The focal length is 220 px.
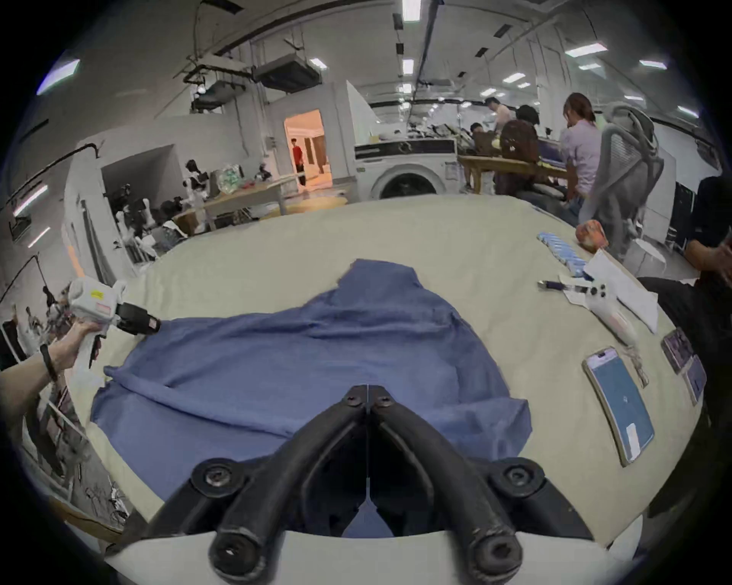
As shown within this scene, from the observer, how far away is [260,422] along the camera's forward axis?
0.176 meters

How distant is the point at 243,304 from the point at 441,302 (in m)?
0.342

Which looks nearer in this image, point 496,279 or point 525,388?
point 525,388

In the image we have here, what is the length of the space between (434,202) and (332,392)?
2.633 feet

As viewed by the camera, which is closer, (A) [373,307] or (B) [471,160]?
(A) [373,307]

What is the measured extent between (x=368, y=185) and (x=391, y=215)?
61.8 centimetres

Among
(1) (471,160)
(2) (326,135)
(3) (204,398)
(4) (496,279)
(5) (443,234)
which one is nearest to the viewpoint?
(3) (204,398)

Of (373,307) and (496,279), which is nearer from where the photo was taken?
(373,307)

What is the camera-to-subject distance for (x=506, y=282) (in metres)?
0.311

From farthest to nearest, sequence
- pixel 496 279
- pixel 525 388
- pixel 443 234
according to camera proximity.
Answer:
1. pixel 443 234
2. pixel 496 279
3. pixel 525 388

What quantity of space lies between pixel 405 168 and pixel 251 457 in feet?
4.268

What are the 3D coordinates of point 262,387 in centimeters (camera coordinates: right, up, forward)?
(-11.5, -10.6, 21.0)

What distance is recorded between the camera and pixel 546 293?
0.271 metres

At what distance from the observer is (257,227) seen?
0.886 meters

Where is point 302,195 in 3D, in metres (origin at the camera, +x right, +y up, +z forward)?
(-1.569, 2.409, 4.906)

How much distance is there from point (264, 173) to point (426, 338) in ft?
13.170

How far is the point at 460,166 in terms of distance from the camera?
102.3 cm

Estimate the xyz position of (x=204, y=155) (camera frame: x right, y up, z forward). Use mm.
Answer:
(-3745, 3184, 3441)

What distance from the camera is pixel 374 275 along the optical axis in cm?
33.5

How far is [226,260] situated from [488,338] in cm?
69.9

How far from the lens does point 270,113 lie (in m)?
4.278

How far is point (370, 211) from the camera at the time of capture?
0.766 metres

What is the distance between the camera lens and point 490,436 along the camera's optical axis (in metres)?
0.132
